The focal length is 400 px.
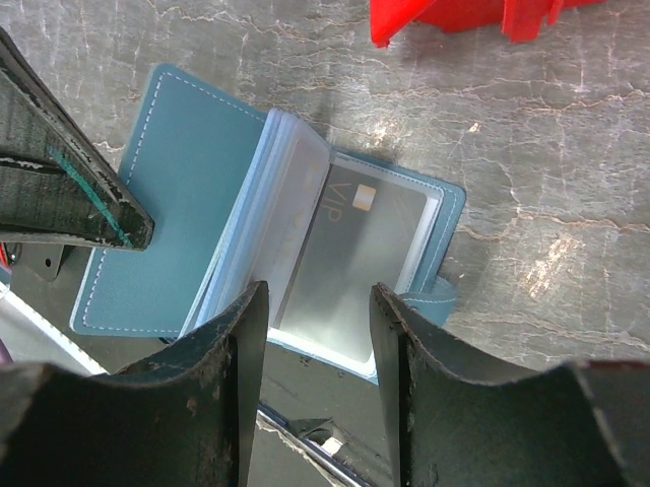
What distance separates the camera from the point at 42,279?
0.965ft

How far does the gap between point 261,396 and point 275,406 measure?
10mm

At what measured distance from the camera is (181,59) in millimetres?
229

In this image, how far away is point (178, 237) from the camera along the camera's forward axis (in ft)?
0.507

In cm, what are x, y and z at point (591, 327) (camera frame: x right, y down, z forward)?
(11.4, 3.5, 16.7)

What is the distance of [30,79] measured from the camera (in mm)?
112

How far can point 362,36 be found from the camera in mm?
188

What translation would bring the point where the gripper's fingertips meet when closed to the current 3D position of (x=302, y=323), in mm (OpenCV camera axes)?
(-9, 24, 61)

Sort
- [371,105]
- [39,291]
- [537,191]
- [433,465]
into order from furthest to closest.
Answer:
[39,291]
[371,105]
[537,191]
[433,465]

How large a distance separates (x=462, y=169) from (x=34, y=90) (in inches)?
6.32

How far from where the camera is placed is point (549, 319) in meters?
0.173

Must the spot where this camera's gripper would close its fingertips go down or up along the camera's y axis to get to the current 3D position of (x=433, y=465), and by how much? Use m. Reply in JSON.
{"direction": "down", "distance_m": 0.022}

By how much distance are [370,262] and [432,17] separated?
0.355ft

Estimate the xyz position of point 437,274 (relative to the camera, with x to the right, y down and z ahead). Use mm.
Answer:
(54, 14, 189)

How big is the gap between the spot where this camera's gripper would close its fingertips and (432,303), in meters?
0.055

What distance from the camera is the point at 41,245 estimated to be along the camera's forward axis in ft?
0.934

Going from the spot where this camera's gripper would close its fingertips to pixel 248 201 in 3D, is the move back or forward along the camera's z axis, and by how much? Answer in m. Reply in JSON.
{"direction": "back", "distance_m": 0.019}

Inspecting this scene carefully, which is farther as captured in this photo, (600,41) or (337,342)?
(337,342)

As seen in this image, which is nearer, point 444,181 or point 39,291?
point 444,181

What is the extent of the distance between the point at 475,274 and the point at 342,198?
0.073 m

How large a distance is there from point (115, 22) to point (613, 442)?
303mm

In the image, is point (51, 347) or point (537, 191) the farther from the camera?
point (51, 347)

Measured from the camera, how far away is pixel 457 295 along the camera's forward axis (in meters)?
0.187

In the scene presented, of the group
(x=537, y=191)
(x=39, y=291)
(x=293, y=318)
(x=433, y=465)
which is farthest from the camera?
(x=39, y=291)

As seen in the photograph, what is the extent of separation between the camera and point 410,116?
0.185 m

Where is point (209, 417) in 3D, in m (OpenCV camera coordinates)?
(-0.021, 0.031, 0.071)
